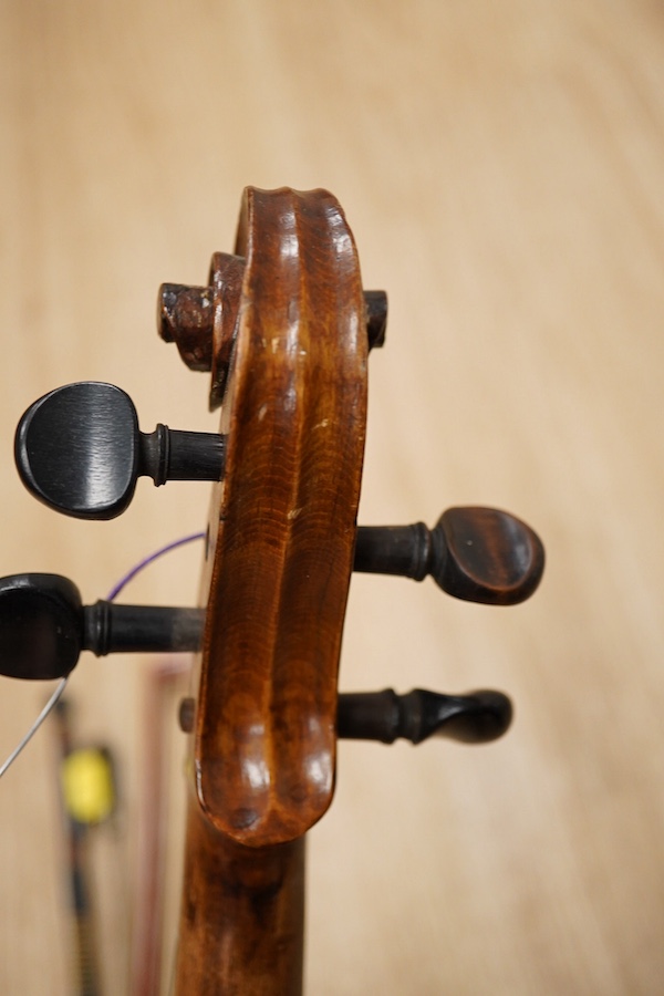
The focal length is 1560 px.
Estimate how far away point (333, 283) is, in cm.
28.7
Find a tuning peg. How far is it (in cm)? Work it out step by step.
Pixel: (103, 452)
Edges: (14, 445), (222, 458)
Span in the image = sqrt((222 - 14)**2 + (458 - 445)**2) = 208 px
True span ~ 3.8 cm
Distance = focal length * true span / span in the image = 1560 * 3.8 / 208 = 28.5 cm
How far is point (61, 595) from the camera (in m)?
0.32
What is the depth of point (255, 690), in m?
0.32
